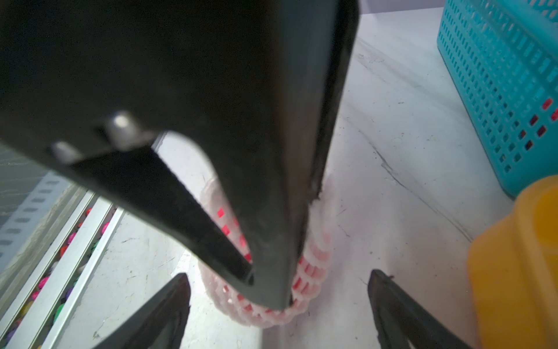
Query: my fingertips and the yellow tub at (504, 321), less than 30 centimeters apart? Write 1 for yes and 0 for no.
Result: 1
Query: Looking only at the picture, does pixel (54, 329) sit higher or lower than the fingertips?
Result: lower
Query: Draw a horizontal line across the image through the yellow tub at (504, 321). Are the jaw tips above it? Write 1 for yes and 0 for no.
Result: 1
